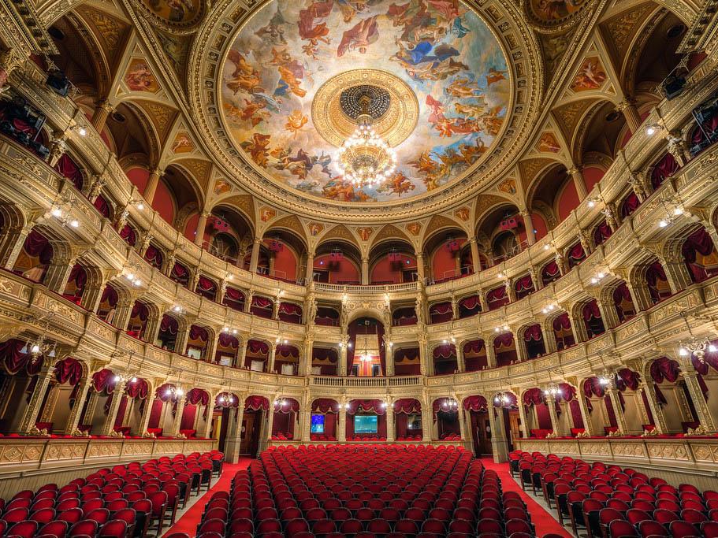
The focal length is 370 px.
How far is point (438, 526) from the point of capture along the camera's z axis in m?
4.91

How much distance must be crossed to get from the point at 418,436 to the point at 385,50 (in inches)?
804

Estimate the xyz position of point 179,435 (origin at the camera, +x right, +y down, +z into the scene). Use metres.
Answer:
(-8.12, 7.56, 16.79)

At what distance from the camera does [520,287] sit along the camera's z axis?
71.7 ft

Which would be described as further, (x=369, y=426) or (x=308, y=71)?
(x=369, y=426)

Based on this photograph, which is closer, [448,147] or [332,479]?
[332,479]

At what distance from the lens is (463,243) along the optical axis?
86.4ft

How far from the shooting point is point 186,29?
1486 cm

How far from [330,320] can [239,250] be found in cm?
797

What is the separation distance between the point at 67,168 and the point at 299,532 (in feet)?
44.4

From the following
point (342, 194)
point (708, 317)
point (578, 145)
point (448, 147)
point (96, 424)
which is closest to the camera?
point (708, 317)

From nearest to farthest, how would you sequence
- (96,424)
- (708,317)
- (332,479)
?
(332,479) < (708,317) < (96,424)

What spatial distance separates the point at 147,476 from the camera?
8.59 metres

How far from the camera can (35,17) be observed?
26.7ft

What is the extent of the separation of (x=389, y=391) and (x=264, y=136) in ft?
53.9

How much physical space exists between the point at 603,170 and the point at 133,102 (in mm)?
21820

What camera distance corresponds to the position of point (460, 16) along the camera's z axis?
15534mm

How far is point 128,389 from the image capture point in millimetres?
14728

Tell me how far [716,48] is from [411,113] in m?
13.5

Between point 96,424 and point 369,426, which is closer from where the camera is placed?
point 96,424

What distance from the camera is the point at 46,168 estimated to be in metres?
10.2

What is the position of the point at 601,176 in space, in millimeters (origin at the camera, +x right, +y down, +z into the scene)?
(11742, -4454, 17644)

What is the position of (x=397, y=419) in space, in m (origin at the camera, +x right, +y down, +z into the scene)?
(2.49, 9.65, 23.59)
